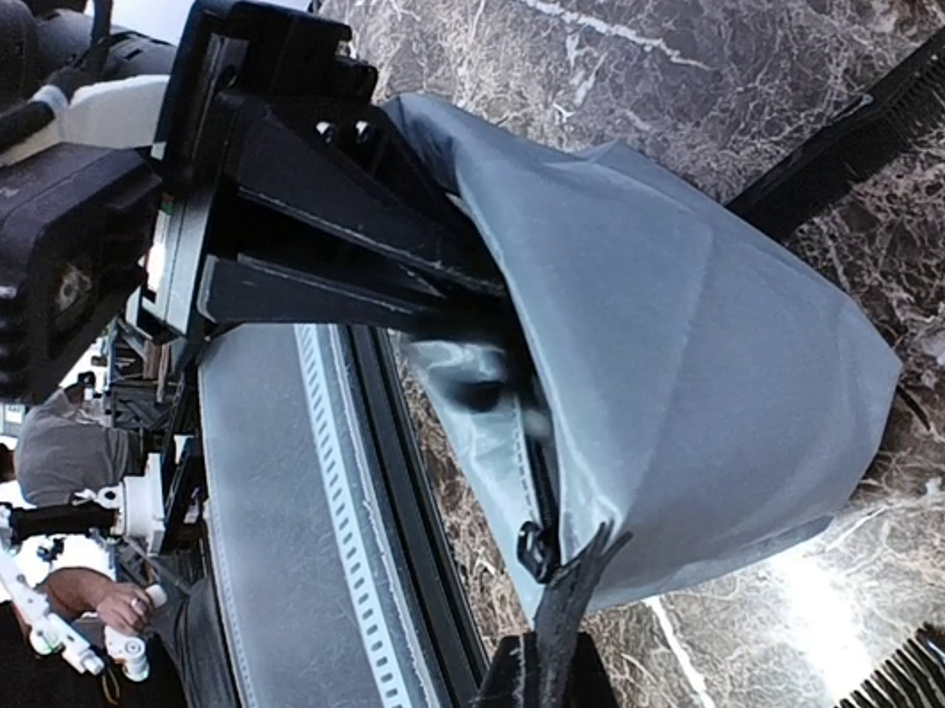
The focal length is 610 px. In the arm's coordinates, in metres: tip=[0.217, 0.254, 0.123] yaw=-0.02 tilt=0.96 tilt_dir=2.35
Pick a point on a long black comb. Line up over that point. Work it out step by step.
Long black comb: pixel (938, 72)
Going straight down, the gripper lands at: (805, 557)
Offset right in the picture ≈ 0.063 m
Offset up in the picture ≈ 0.144 m
Picture right, in the arm's axes = (cos(yaw), sin(yaw)) = (cos(-0.02), sin(-0.02)) = (1.000, -0.020)
Picture up, in the arm's axes = (-sin(yaw), cos(yaw)) = (0.020, 1.000)
Move = offset right × picture right + offset up × picture up = 0.063 × (1.000, -0.020) + 0.144 × (0.020, 1.000) = (0.066, 0.143) m
New position = tip + move = (0.217, 0.254) + (0.066, 0.143) = (0.283, 0.397) m
Distance to move = √(0.066² + 0.143²) = 0.157 m
Lined up before the move (within 0.02 m)? 0.157 ≥ 0.02, so no
